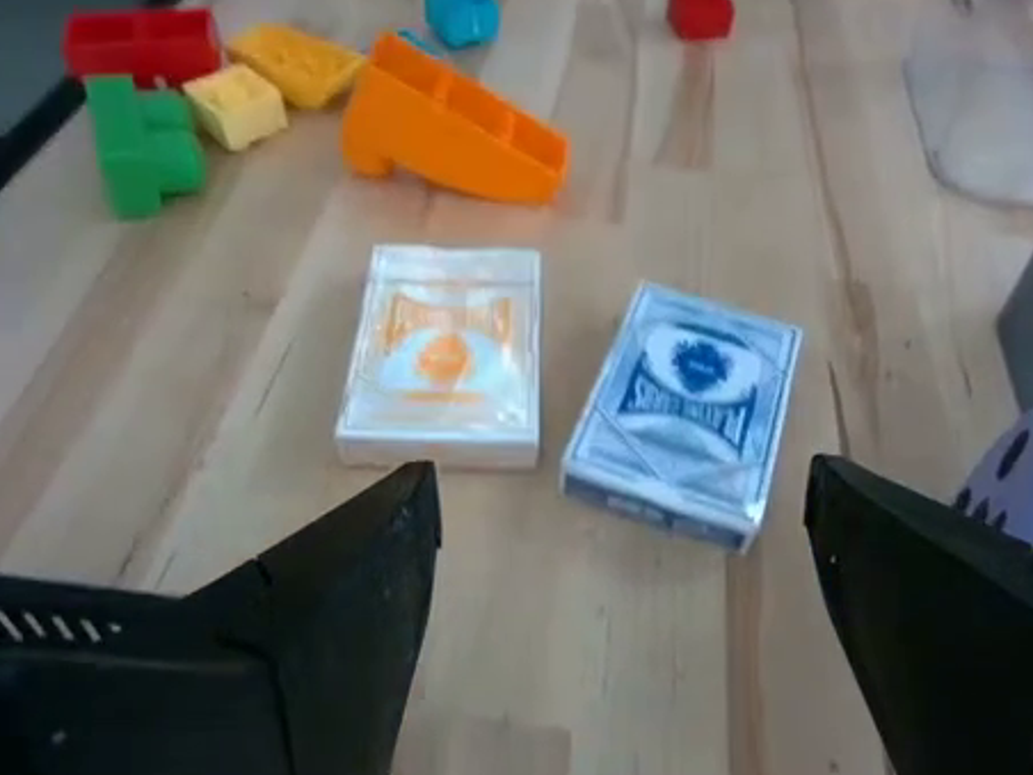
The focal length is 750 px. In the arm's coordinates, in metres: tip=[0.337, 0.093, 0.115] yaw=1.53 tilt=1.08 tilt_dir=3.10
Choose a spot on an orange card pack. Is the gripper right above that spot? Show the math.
Orange card pack: at (439, 350)
Where the gripper would land: (600, 754)
Gap right in the picture ≈ -0.055 m
Gap up in the picture ≈ 0.125 m
Picture right, in the arm's axes = (cos(yaw), sin(yaw)) = (cos(1.53), sin(1.53)) = (0.041, 0.999)
Picture up, in the arm's axes = (-sin(yaw), cos(yaw)) = (-0.999, 0.041)
Move = gap right × picture right + gap up × picture up = -0.055 × (0.041, 0.999) + 0.125 × (-0.999, 0.041) = (-0.127, -0.050) m
Goal = tip + move = (0.337, 0.093) + (-0.127, -0.050) = (0.210, 0.043) m
Distance to move = √((-0.127)² + (-0.050)²) = 0.136 m
Lined up (within 0.02 m)? 0.136 ≥ 0.02, so no
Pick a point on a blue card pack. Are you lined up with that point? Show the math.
Blue card pack: at (686, 403)
Where the gripper would land: (600, 754)
Gap right in the picture ≈ 0.031 m
Gap up in the picture ≈ 0.106 m
Picture right, in the arm's axes = (cos(yaw), sin(yaw)) = (cos(1.53), sin(1.53)) = (0.041, 0.999)
Picture up, in the arm's axes = (-sin(yaw), cos(yaw)) = (-0.999, 0.041)
Move = gap right × picture right + gap up × picture up = 0.031 × (0.041, 0.999) + 0.106 × (-0.999, 0.041) = (-0.105, 0.035) m
Goal = tip + move = (0.337, 0.093) + (-0.105, 0.035) = (0.232, 0.128) m
Distance to move = √((-0.105)² + 0.035²) = 0.111 m
Lined up (within 0.02 m)? 0.111 ≥ 0.02, so no
